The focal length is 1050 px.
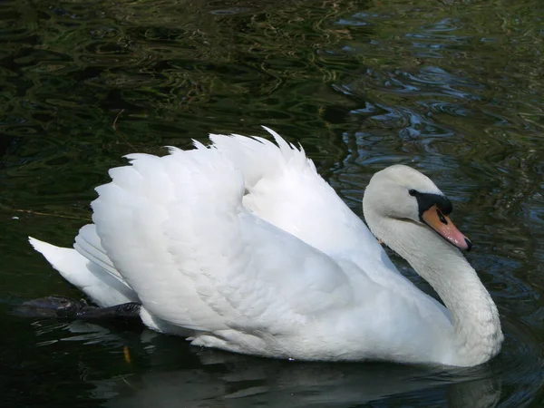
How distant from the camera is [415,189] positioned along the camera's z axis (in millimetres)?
5559

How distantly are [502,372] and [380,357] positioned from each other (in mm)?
647

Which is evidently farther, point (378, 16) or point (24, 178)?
point (378, 16)

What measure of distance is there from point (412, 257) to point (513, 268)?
111 cm

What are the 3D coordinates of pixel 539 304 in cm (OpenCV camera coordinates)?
(157, 59, 620)

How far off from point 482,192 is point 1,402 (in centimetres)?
398

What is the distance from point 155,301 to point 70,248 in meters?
1.08

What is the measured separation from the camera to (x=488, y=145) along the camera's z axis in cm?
861

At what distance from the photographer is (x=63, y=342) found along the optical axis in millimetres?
5961

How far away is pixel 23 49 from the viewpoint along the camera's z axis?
1058cm

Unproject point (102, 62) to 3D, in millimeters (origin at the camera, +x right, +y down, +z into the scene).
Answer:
(-1663, -1388, 10320)

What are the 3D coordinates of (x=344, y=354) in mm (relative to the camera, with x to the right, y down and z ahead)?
(381, 794, 5582)

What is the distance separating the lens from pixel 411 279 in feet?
22.0

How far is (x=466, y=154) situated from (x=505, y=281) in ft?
6.90

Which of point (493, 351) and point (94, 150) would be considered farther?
point (94, 150)

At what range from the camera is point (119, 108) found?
30.2 feet

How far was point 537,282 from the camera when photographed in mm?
6438

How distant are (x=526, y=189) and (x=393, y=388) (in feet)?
9.32

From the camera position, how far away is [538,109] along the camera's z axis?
9.28 m

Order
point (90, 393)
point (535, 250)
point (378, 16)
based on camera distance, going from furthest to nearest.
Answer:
point (378, 16)
point (535, 250)
point (90, 393)

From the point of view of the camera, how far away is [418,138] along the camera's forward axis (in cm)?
872

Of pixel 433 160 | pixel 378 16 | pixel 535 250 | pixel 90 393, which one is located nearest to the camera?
pixel 90 393

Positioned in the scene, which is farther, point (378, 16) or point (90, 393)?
point (378, 16)
